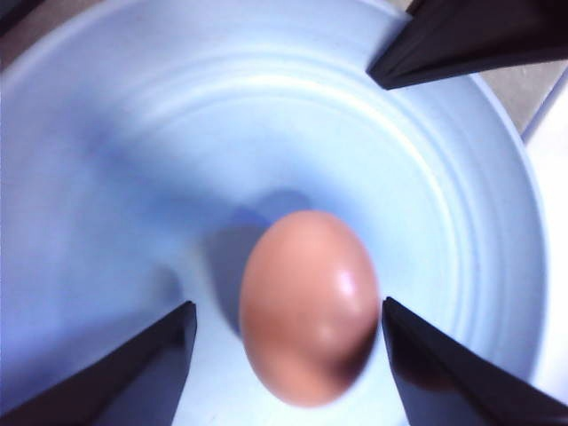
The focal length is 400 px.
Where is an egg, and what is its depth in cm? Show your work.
Location: (311, 306)
Edges: (309, 210), (309, 406)
Apparent size = 406 − 210 = 196 px
Physical size ≈ 5.9 cm
Distance = focal length × physical size ÷ apparent size = 400 × 5.9 ÷ 196 = 12.0 cm
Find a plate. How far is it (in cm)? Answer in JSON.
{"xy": [172, 124], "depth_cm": 14.7}
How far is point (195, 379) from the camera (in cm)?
13.8
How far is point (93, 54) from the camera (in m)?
0.125
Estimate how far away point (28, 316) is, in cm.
11.9
